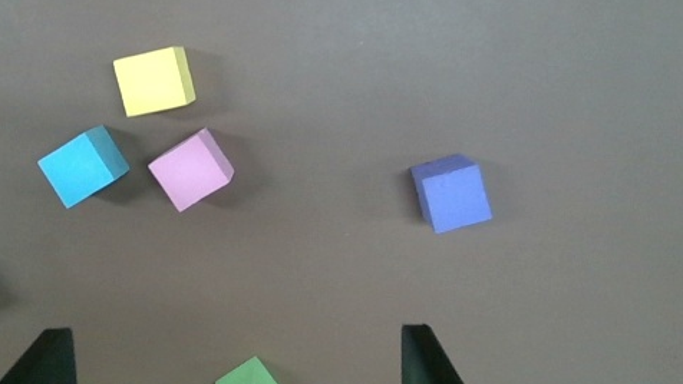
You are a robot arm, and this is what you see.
[INFO] distance, fingertips to the yellow cube at (x=155, y=82): 41.7 centimetres
[INFO] distance, fingertips to the light blue block at (x=89, y=164): 44.2 centimetres
